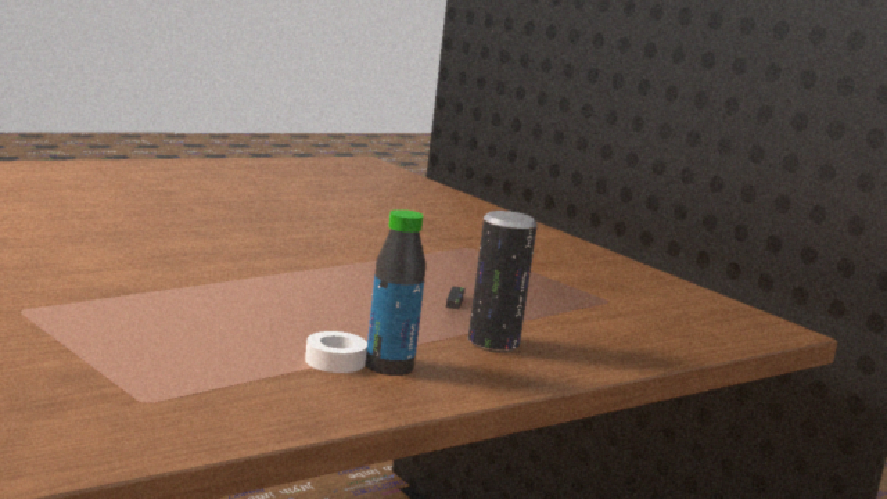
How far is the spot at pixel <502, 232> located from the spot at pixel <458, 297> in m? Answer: 0.179
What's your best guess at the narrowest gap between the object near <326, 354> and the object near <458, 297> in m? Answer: 0.191
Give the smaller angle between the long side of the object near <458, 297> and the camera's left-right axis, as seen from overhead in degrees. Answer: 83
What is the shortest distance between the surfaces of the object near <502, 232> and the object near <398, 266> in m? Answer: 0.085
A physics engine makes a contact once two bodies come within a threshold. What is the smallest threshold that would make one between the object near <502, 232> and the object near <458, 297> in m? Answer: 0.077
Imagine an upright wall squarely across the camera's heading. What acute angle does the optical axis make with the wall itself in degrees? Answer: 75
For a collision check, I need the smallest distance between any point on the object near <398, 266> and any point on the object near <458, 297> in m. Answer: 0.173
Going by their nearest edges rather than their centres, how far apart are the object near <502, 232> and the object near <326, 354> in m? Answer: 0.123
